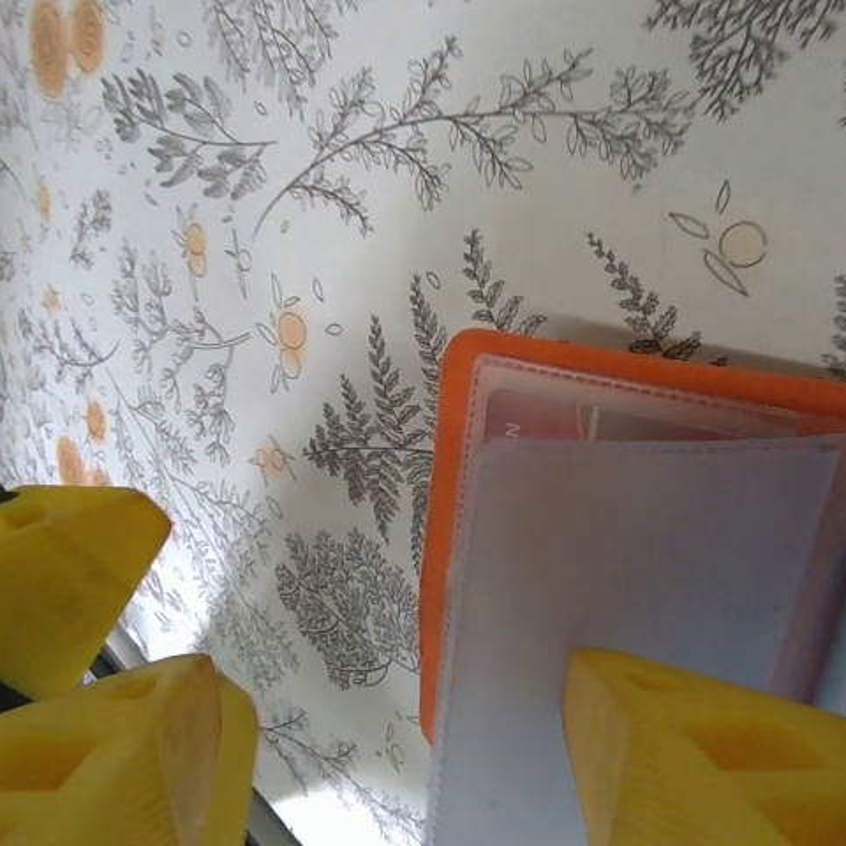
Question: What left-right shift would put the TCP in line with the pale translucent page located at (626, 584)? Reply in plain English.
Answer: To be in line with the pale translucent page located at (626, 584), the fingertips should slide 3.6 centimetres right.

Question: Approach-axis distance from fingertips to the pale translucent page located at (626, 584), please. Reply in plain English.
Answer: Ignoring sideways offset, the pale translucent page located at (626, 584) is ahead of the fingertips along the gripper's axis by 1.4 centimetres.

